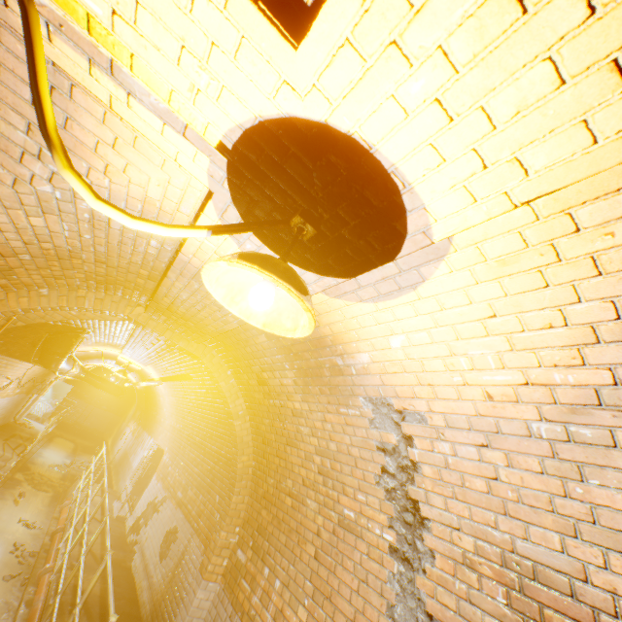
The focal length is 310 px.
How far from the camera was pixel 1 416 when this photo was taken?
35.9ft

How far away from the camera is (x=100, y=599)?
16.3 ft

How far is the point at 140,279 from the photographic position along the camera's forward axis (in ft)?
10.8

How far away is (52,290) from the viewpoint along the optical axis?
144 inches

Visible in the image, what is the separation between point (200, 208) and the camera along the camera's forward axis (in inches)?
74.5

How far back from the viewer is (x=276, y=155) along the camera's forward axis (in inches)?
47.9

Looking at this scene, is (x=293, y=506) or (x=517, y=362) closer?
(x=517, y=362)

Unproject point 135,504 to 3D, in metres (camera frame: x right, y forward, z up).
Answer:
(-4.90, 8.68, -5.41)

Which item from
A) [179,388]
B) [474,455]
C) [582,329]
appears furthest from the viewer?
[179,388]

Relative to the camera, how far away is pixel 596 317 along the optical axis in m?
1.17

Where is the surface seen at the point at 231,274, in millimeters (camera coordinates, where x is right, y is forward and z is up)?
(-334, 1310, 153)

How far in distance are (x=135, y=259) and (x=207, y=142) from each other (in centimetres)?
191

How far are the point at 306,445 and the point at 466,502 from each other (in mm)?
1802

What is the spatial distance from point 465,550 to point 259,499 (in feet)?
9.70

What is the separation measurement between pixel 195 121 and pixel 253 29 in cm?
46

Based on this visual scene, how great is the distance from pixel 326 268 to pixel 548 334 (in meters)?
1.06

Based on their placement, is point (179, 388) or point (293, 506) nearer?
point (293, 506)

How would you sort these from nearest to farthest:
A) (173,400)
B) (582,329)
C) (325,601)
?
(582,329)
(325,601)
(173,400)

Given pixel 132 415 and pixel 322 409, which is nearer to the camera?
pixel 322 409

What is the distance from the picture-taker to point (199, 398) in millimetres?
6816

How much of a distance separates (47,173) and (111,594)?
3.62 meters

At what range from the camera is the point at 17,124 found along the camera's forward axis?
5.35 feet

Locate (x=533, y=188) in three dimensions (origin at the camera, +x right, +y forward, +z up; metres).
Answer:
(0.68, 0.95, 0.37)
